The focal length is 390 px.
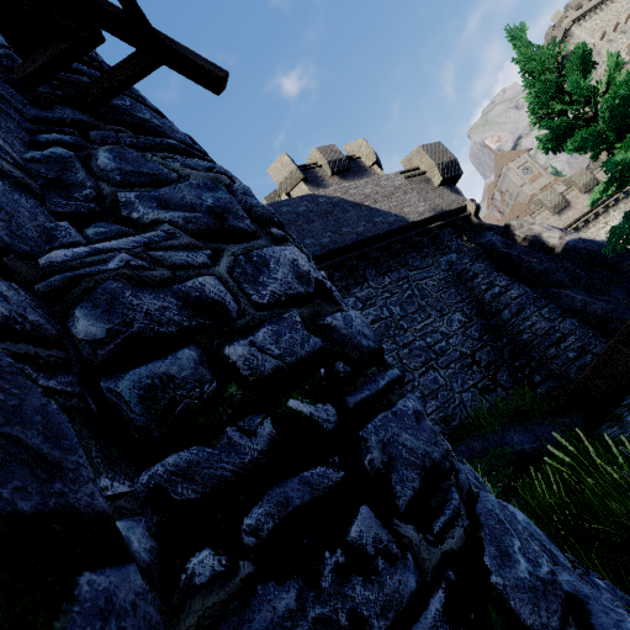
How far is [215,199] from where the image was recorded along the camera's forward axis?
8.02 ft

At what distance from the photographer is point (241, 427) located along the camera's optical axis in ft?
5.50

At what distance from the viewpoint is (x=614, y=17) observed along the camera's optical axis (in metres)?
55.6

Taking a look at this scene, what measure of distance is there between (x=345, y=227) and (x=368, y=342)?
11605 mm

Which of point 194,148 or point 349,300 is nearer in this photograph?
point 194,148

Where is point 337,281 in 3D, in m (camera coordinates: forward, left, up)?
(12.73, -0.75, 1.08)

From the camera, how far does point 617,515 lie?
3952 mm

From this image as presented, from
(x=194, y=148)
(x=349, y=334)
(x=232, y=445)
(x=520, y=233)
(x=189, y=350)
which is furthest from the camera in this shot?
(x=520, y=233)

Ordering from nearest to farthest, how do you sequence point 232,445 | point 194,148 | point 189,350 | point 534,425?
point 232,445
point 189,350
point 194,148
point 534,425

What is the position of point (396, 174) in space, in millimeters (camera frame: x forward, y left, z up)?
(15730, -3305, 5641)

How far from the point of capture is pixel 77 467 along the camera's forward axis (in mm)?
940

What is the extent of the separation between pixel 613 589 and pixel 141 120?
5027 mm

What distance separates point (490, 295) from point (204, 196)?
1270cm

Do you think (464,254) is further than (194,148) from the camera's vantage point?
Yes

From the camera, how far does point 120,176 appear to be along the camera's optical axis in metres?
2.51

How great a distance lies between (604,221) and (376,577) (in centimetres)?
3776

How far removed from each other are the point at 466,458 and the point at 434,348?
3.59m

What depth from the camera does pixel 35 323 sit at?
1.49 m

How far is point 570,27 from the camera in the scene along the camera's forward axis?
56.8m

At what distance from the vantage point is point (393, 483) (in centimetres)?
175

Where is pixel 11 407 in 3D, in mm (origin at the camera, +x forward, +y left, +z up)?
(894, 653, -200)

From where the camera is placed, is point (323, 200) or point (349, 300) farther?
point (323, 200)

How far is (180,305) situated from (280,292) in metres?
0.58
